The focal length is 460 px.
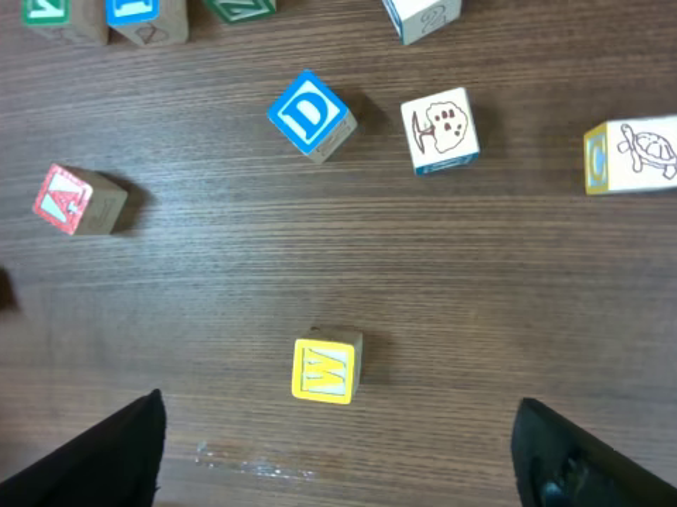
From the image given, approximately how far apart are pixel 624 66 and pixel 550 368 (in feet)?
0.498

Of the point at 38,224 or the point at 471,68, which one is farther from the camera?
the point at 38,224

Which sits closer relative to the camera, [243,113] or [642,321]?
[642,321]

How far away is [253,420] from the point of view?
26.3 centimetres

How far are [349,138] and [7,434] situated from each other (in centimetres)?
29.1

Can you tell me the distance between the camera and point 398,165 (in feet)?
0.790

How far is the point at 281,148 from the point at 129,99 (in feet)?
0.325

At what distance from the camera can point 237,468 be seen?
26.7 cm

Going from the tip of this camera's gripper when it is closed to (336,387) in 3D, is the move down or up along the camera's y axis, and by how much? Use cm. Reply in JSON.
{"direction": "down", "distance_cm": 3.1}

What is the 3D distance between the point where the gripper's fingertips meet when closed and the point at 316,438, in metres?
0.177

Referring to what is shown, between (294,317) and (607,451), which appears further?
(294,317)

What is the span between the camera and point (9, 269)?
0.290 m

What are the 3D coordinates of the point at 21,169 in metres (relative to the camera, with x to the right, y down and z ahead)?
(-0.199, -0.053, 0.285)

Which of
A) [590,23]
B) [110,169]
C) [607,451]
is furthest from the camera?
[110,169]

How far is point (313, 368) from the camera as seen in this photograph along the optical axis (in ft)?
0.731

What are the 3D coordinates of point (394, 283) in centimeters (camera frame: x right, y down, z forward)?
(3.0, 1.6, 24.4)

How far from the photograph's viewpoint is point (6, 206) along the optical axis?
288mm

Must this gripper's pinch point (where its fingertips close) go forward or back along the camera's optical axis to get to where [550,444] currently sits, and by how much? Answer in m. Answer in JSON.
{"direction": "back", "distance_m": 0.017}

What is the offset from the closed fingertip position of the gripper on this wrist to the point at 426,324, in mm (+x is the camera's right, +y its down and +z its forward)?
(47, 3, 147)

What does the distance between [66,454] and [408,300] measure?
192mm

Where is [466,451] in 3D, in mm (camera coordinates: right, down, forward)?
(68, 105, 242)

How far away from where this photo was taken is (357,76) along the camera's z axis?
24.3 cm

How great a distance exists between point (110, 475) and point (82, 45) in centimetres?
28.1

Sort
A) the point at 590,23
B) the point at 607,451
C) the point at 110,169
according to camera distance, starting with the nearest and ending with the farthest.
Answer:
the point at 607,451 → the point at 590,23 → the point at 110,169

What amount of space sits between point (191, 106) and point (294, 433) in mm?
196

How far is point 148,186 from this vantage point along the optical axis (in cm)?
26.9

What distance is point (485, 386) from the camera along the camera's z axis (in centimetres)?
23.8
